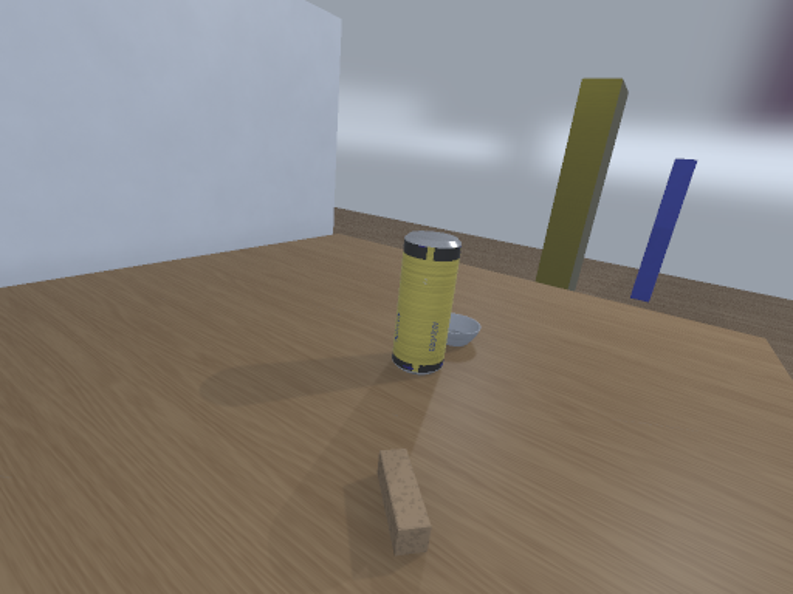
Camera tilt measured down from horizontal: 20 deg
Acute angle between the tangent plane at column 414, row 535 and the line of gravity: 1 deg
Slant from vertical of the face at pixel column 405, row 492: 90 deg
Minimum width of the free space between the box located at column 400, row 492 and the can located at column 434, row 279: 123 mm
